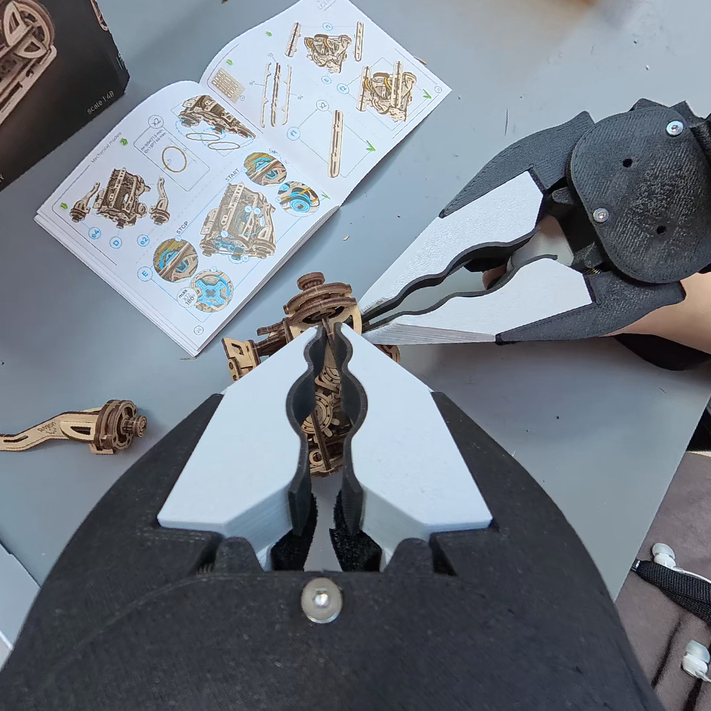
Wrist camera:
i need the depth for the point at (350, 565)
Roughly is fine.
About 0.22 m.
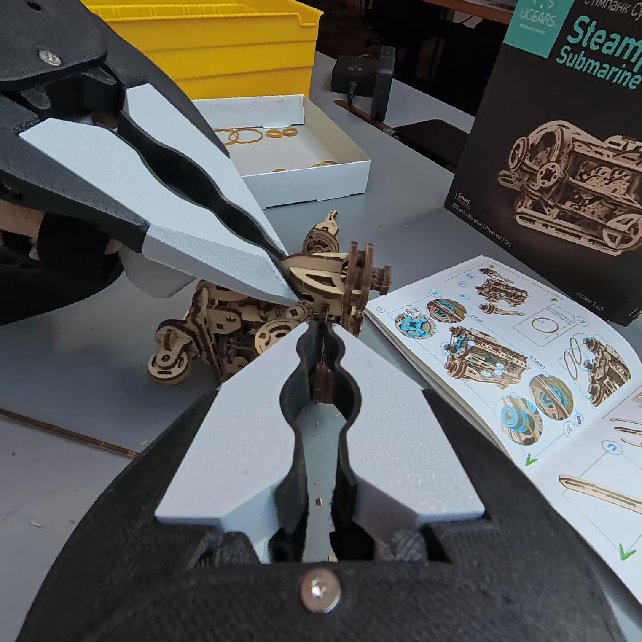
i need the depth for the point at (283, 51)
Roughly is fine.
About 0.45 m.
